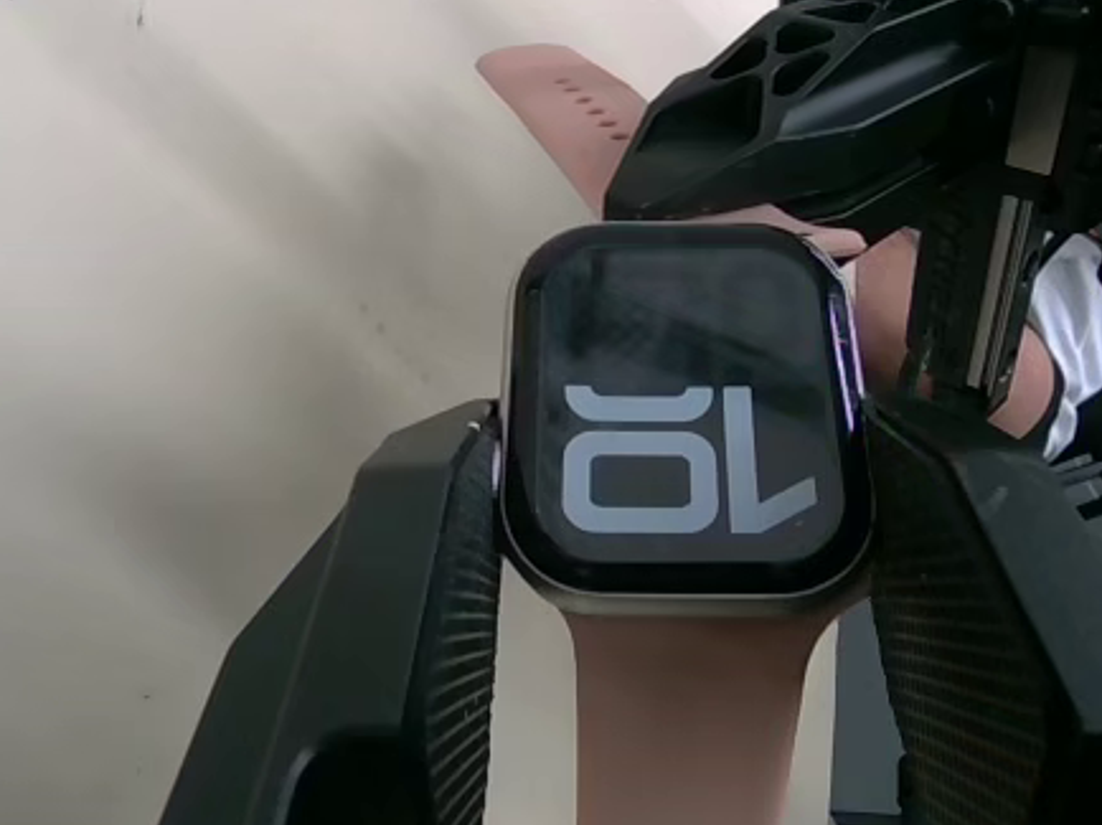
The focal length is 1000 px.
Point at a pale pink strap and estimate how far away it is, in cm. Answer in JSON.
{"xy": [689, 699], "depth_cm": 9.9}
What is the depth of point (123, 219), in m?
0.163
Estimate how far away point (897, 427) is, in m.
0.087
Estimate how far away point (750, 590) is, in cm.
8.7
